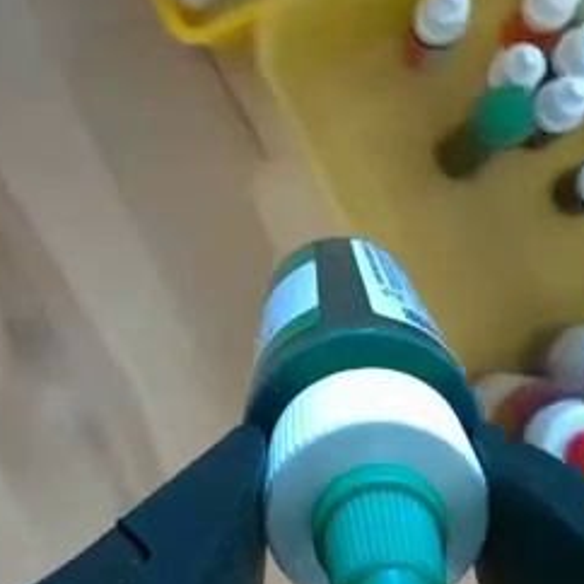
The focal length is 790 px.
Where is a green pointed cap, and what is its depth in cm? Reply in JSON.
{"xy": [377, 515], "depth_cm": 8.3}
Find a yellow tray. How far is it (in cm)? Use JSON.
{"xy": [522, 269], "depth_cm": 30.6}
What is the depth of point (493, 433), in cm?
10.3
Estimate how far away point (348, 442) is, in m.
0.088
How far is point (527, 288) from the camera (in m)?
0.306
